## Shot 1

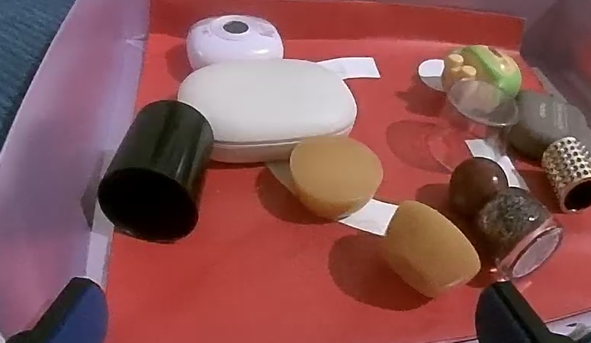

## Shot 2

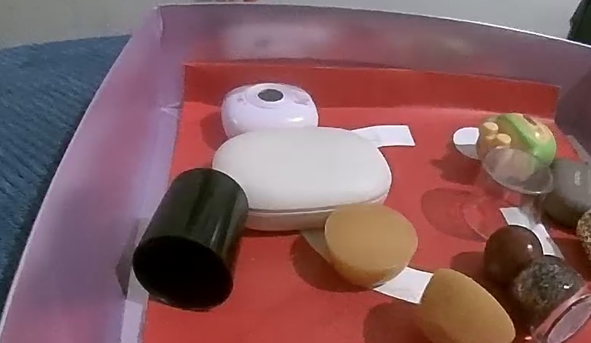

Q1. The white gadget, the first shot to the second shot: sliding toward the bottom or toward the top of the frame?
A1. toward the bottom

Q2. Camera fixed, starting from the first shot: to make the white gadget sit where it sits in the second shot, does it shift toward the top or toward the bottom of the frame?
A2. toward the bottom

